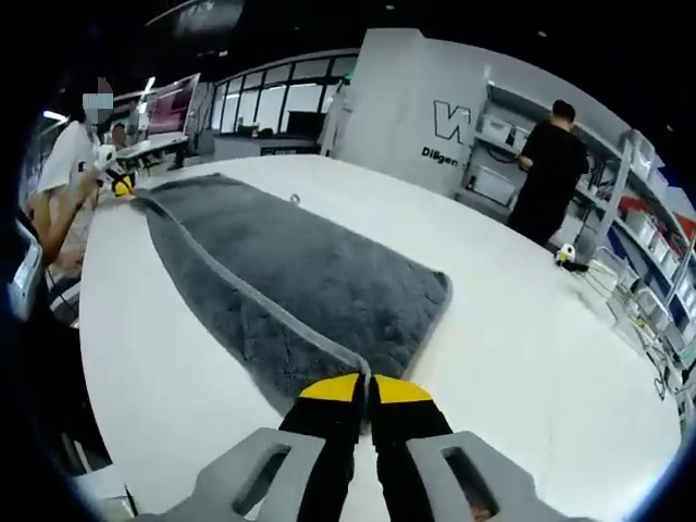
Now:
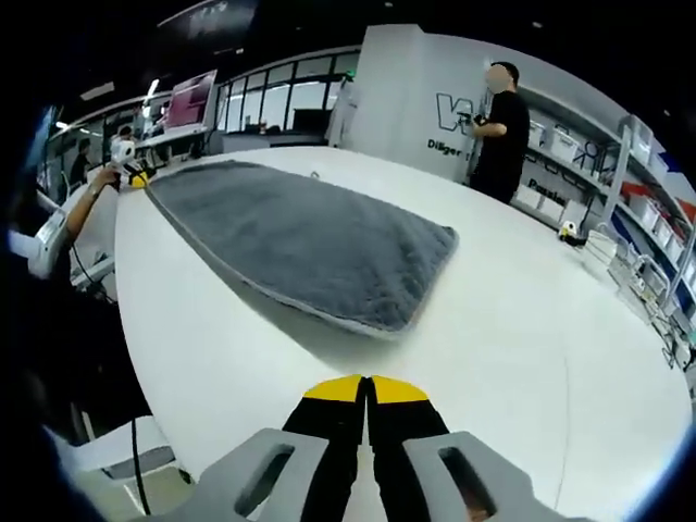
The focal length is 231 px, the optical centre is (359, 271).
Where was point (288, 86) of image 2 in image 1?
[285, 87]
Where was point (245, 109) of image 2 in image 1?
[240, 109]
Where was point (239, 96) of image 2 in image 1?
[236, 95]
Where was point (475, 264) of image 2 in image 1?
[469, 326]
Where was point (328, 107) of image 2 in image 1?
[323, 110]
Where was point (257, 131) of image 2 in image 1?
[249, 133]
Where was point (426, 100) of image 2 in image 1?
[423, 107]
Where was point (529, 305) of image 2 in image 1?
[523, 374]
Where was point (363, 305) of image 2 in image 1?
hidden
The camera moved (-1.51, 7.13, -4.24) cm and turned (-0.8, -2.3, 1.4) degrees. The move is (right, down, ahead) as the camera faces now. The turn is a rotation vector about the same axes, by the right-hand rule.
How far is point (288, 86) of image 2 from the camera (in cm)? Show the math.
In image 1: (285, 87)
Lens distortion: too large to triangulate
Estimated depth ≈ 342.6 cm
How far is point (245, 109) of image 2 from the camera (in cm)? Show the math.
In image 1: (240, 109)
Lens distortion: too large to triangulate
Estimated depth ≈ 418.9 cm
